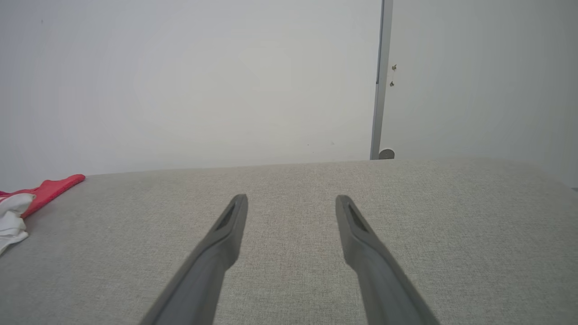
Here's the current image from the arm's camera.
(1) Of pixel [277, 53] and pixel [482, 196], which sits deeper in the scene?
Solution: Pixel [277, 53]
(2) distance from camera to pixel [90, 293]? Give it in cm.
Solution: About 23 centimeters
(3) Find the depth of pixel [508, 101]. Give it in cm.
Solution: About 54 centimeters
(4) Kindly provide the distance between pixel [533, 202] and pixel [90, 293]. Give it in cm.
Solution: About 53 centimeters
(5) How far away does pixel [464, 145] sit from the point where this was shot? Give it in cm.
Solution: About 61 centimeters
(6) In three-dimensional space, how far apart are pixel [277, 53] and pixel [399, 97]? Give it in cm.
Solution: About 33 centimeters
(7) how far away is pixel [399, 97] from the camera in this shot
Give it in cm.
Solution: About 57 centimeters
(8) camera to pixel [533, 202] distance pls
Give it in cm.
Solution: About 27 centimeters
